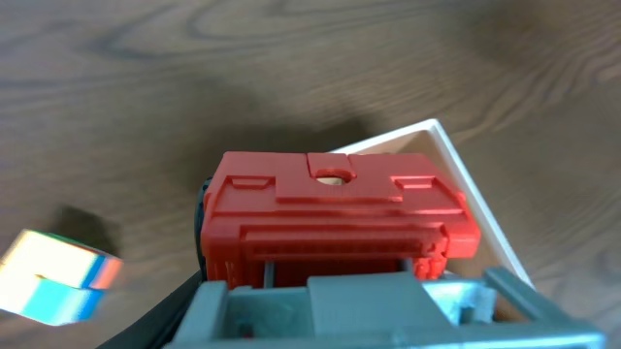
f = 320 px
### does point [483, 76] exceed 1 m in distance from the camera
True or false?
False

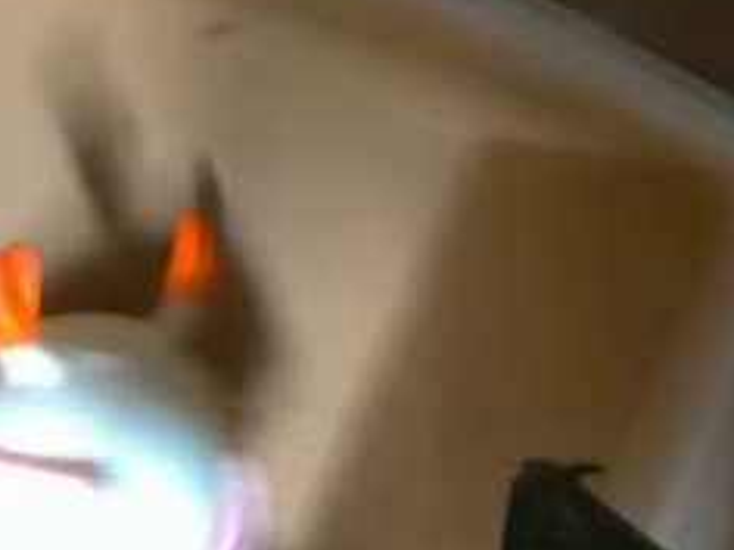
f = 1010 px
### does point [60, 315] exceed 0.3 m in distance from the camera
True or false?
False

